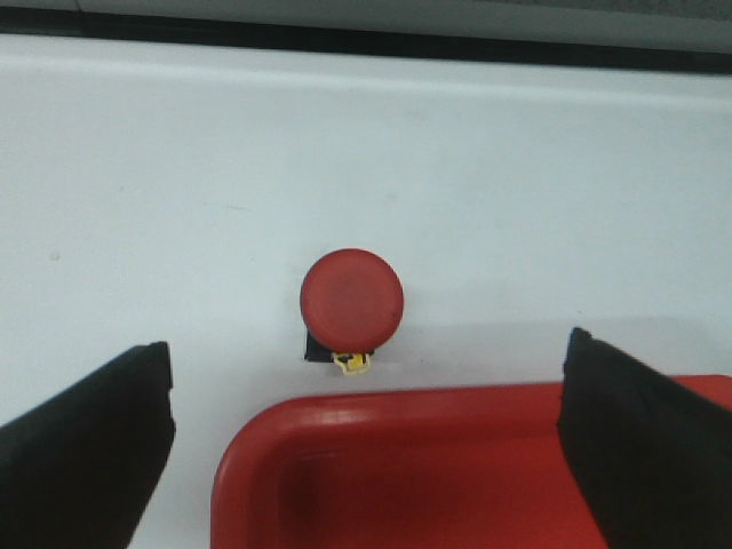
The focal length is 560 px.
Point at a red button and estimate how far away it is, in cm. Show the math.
Position in the image: (351, 300)
Endpoints: (301, 311), (403, 311)
Apparent size = 403 − 301 = 102 px
Real size ≈ 3.8 cm
Depth = focal length × real size / apparent size = 560 × 3.8 / 102 = 20.9 cm
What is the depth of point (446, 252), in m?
0.30
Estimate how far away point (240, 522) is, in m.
0.22
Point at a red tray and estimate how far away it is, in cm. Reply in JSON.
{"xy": [435, 403], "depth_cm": 24.5}
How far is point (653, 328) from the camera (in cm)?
30.4
